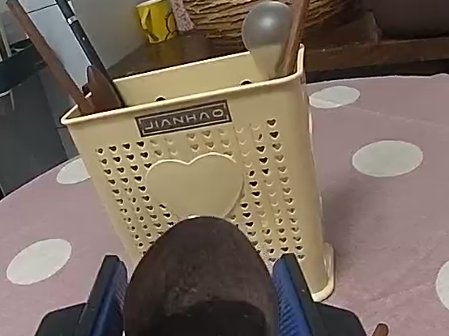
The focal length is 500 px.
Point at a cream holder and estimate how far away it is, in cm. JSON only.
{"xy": [201, 178], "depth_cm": 28.5}
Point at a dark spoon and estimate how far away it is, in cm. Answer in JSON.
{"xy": [197, 315], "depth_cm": 10.3}
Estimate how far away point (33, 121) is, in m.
1.141
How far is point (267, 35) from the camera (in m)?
0.300
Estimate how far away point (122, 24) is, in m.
1.210
